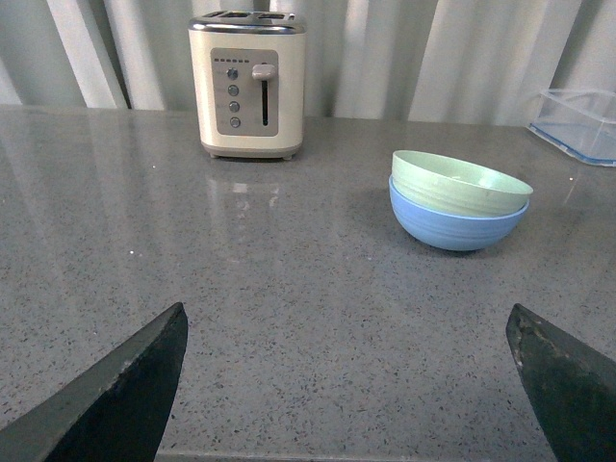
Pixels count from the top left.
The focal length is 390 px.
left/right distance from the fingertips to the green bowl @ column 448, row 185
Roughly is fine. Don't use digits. Right four inches.
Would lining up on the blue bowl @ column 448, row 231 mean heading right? Yes.
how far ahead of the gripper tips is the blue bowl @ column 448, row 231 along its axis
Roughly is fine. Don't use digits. Nine inches.
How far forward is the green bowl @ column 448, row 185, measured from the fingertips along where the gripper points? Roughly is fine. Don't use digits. Nine inches.
